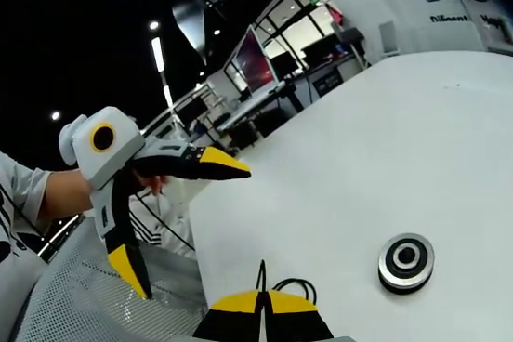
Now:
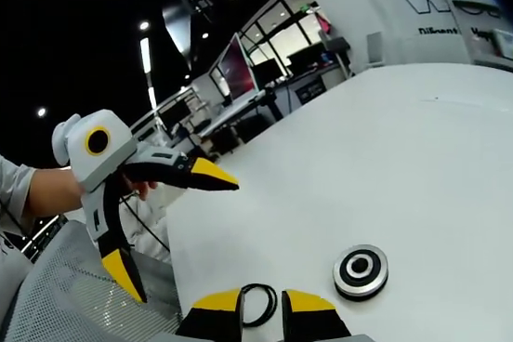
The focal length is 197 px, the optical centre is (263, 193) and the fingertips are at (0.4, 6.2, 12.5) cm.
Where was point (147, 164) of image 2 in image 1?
[155, 158]
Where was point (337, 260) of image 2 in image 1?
[382, 250]
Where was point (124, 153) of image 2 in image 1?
[131, 148]
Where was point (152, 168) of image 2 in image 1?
[161, 161]
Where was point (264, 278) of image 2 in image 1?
[300, 272]
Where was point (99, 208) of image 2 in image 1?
[107, 205]
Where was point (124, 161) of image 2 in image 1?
[132, 156]
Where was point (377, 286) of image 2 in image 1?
[423, 278]
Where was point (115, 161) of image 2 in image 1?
[123, 156]
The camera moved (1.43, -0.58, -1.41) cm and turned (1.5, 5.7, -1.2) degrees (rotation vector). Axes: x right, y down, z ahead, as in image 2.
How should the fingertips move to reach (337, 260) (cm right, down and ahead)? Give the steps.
Match in image 1: (382, 250)
Lens distortion: too large to triangulate
Depth ≈ 13.9 cm
Right of the camera ≈ 5.8 cm
Down from the camera ≈ 5.2 cm
From the fingertips = (right, down, depth) - fingertips = (5.8, 5.2, 13.9) - (0.4, 6.2, 12.5) = (5.4, -1.0, 1.4) cm
Would the fingertips close on that exact spot? no
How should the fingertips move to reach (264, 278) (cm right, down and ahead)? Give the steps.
Match in image 1: (300, 272)
Lens distortion: too large to triangulate
Depth ≈ 18.4 cm
Right of the camera ≈ 0.1 cm
Down from the camera ≈ 8.5 cm
From the fingertips = (right, down, depth) - fingertips = (0.1, 8.5, 18.4) - (0.4, 6.2, 12.5) = (-0.3, 2.3, 5.9) cm
Would the fingertips close on that exact spot? no
